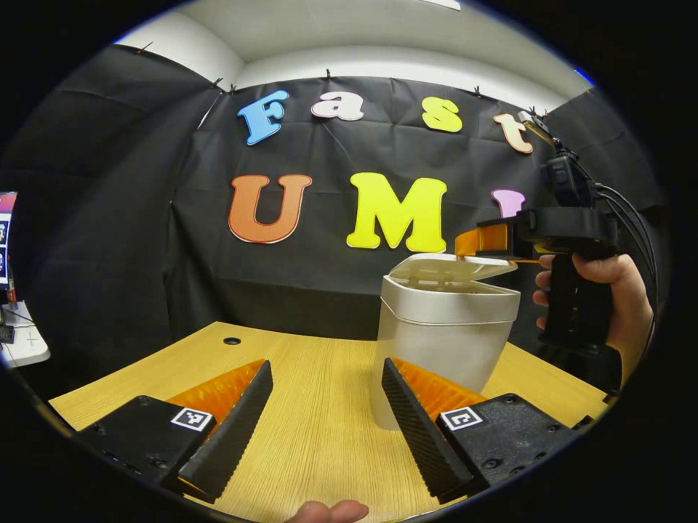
The desktop at 313,414 — depth, in centimeters? Digits only.
29.7

Point 330,365 — depth, in centimeters? Digits only.
48.2

The garbage bin at 439,330 — depth, in centimeters? Digits only.
23.3

Point 295,299 — depth, in centimeters? Digits only.
67.6

Point 462,111 — depth, in centimeters? Digits only.
70.6

Point 222,114 — depth, in centimeters? Digits only.
67.5

Which object lies further away from the lens, point 153,226 or point 274,112?
point 274,112

